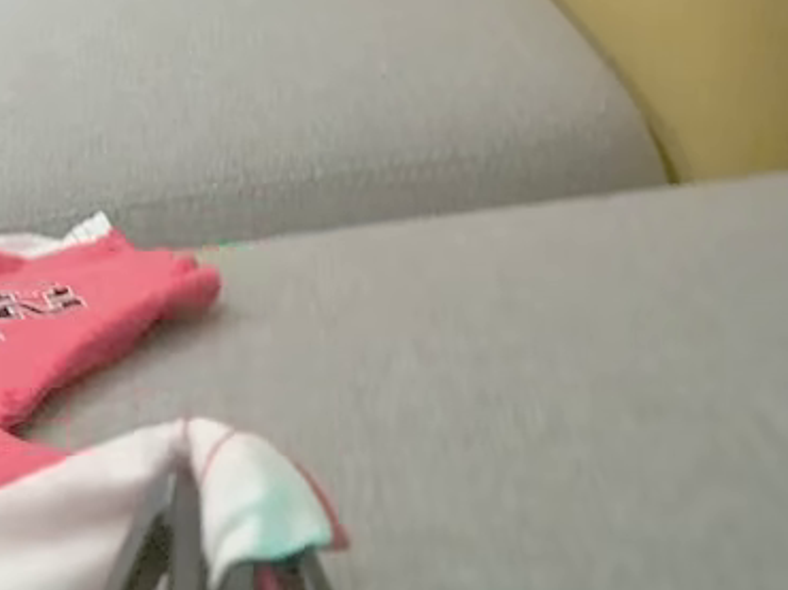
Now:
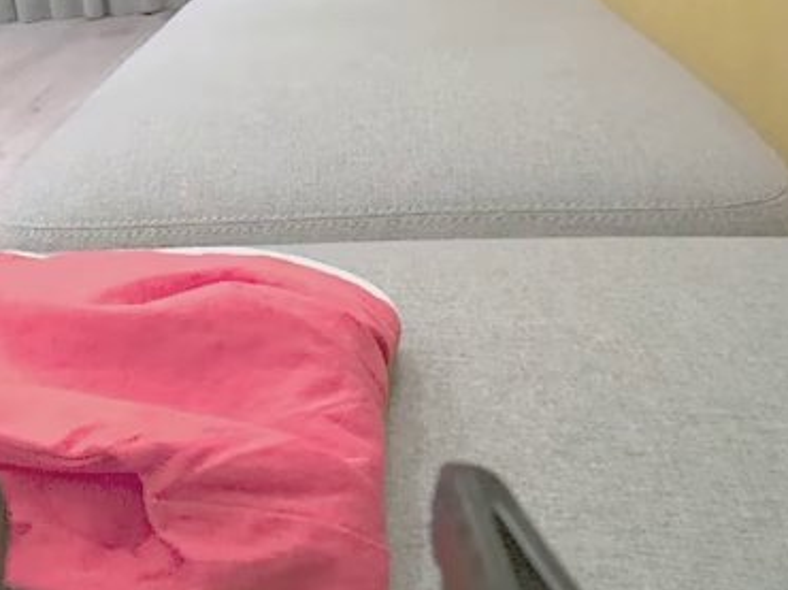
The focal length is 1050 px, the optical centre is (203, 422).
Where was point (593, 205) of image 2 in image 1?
[380, 165]
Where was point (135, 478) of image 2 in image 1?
moved
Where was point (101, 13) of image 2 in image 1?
out of view
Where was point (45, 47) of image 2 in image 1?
out of view
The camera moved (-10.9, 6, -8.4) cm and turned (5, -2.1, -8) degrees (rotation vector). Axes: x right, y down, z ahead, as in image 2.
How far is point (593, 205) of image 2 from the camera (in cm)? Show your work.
In image 1: (380, 165)
Lens distortion: small
Corrected for the turn = (380, 165) rotated by (-5, 2.1, 8) degrees = (444, 288)
Shift in x = 444 - 593 = -149 px
Pixels from centre = 444 - 203 = 241 px
Depth = (focal length * move right - pixels from centre * move ahead) / shift = (1050 * (-10.9) - 241 * (-8.4)) / (-149) = (-11445 - (-2024.4)) / (-149) = -9420.6 / (-149) = 63.2 cm
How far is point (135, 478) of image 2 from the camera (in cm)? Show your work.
In image 1: it moved, so can't triangulate
Depth by eye ~ 24.9 cm
